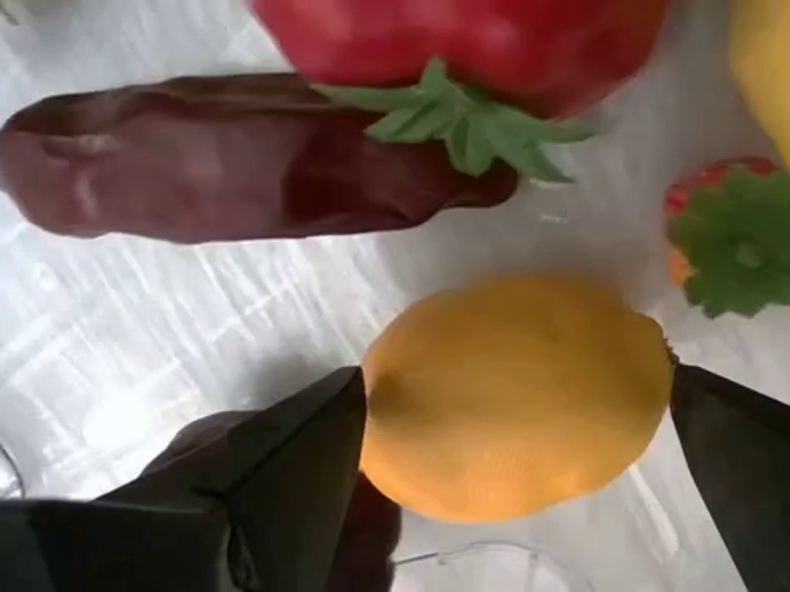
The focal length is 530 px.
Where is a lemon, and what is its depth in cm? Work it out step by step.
Pixel: (514, 400)
Opposite edges: (516, 275), (516, 518)
Size in the image = 518 - 275 = 243 px
Physical size: about 4.9 cm
Distance = focal length * physical size / size in the image = 530 * 4.9 / 243 = 10.7 cm
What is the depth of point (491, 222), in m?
0.135
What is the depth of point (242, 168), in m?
0.103
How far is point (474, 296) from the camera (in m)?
0.106
